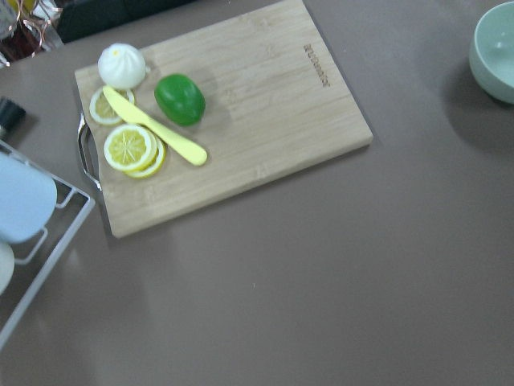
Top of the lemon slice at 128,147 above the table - 3.5 centimetres
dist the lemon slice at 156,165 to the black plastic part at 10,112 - 22.3 centimetres
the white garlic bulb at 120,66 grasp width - 5.7 centimetres
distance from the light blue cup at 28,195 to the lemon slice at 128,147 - 13.1 centimetres
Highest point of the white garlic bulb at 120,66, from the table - 5.9 centimetres
